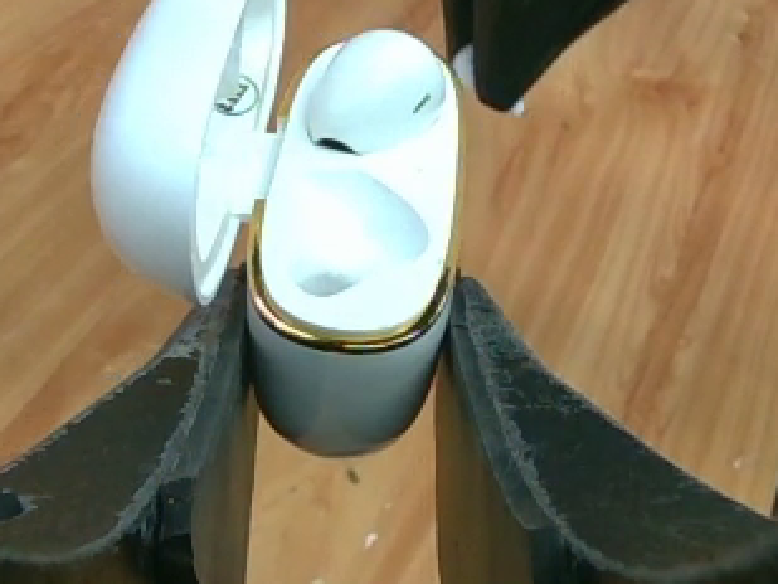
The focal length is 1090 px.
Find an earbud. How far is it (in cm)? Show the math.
Pixel: (376, 101)
Edges: (330, 65), (424, 129)
Span in the image = √((424 - 330)² + (129 - 65)²) = 114 px
True span ≈ 1.4 cm
Depth = focal length × true span / span in the image = 1090 × 1.4 / 114 = 13.4 cm
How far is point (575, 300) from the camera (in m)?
0.495
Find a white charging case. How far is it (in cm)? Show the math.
Pixel: (353, 252)
Edges: (147, 11), (442, 338)
Span in the image = √((442 - 147)² + (338 - 11)²) = 440 px
True span ≈ 4.7 cm
Depth = focal length × true span / span in the image = 1090 × 4.7 / 440 = 11.6 cm
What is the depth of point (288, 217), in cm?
12.0
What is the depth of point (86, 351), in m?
0.426
